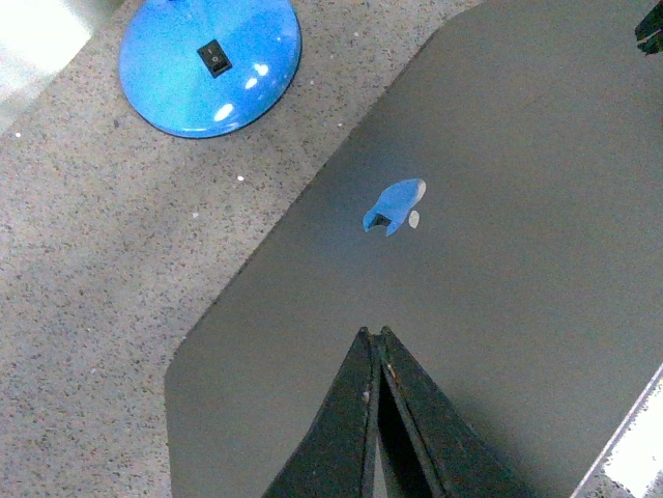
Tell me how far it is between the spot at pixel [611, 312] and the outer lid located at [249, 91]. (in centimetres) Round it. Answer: 25
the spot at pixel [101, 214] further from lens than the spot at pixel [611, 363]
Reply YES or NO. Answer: YES
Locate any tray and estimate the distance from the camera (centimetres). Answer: Not in this picture
